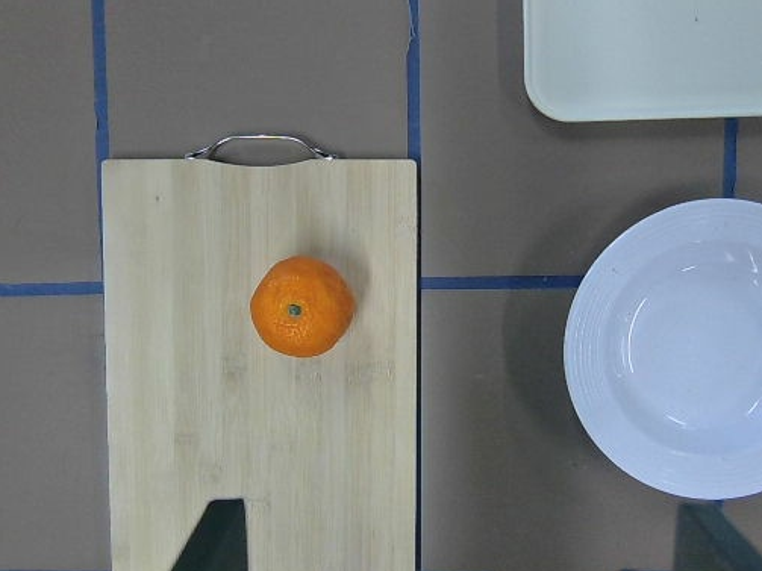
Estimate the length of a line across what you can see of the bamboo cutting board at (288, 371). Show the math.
Actual span ≈ 24.2 cm
Edges: (106, 371), (415, 371)
Span in the image = 415 - 106 = 309 px
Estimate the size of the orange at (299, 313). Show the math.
Actual span ≈ 7.1 cm
Edges: (280, 352), (324, 263)
Span in the image = √((324 - 280)² + (352 - 263)²) = 99 px
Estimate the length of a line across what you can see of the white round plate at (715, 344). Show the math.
Actual span ≈ 22.2 cm
Edges: (717, 200), (717, 497)
Span in the image = 497 - 200 = 297 px
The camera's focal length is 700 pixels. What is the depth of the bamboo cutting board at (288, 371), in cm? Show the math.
Depth = focal length · actual span / span in the image = 700 · 24.2 / 309 = 54.8 cm
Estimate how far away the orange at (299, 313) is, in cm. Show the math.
Depth = focal length · actual span / span in the image = 700 · 7.1 / 99 = 50.2 cm
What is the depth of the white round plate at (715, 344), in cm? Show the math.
Depth = focal length · actual span / span in the image = 700 · 22.2 / 297 = 52.3 cm
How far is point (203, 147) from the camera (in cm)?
54.6
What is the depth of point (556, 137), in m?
0.54
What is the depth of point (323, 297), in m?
0.48
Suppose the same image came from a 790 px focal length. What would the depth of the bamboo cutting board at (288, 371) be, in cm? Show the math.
Depth = focal length · actual span / span in the image = 790 · 24.2 / 309 = 61.9 cm
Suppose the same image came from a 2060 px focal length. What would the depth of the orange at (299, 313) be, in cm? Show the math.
Depth = focal length · actual span / span in the image = 2060 · 7.1 / 99 = 147.7 cm
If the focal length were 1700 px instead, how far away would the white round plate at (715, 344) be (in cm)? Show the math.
Depth = focal length · actual span / span in the image = 1700 · 22.2 / 297 = 127.1 cm
